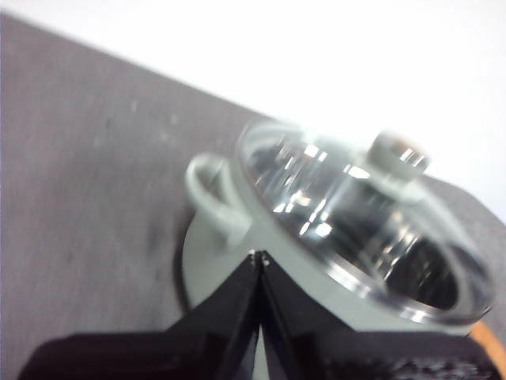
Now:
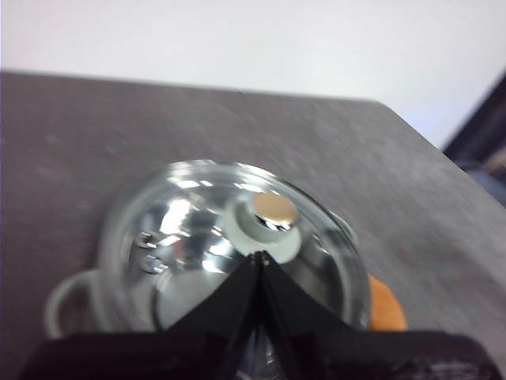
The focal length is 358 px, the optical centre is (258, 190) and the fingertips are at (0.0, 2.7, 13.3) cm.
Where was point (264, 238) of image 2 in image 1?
[394, 170]
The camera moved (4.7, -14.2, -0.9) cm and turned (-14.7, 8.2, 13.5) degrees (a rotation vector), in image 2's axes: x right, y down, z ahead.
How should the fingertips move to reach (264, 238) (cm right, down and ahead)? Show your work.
Same point in image 1: (394, 170)
Lens distortion: small
Without the rotation = (394, 170) rotated by (14.7, -8.2, -13.5) degrees = (325, 52)
Disparity in y = 52 - 238 = -186 px
Pixels from centre = 52 - 190 = -138 px
Depth = (focal length × move down - pixels from centre × move ahead) / disparity = (358 × (-14.2) - (-138) × (-0.9)) / (-186) = (-5083.6 - 124.2) / (-186) = -5207.8 / (-186) = 28.0 cm
Right of the camera = (x - centre x) × depth / focal length = (264 - 258) × 28.0 / 358 = 0.5 cm
Down from the camera = (y - centre y) × depth / focal length = (238 - 190) × 28.0 / 358 = 3.8 cm
Offset = (right, down, depth) - fingertips = (0.5, 3.8, 28.0) - (0.0, 2.7, 13.3) = (0.5, 1.1, 14.7) cm
If I closed now, would that point be between the fingertips? no
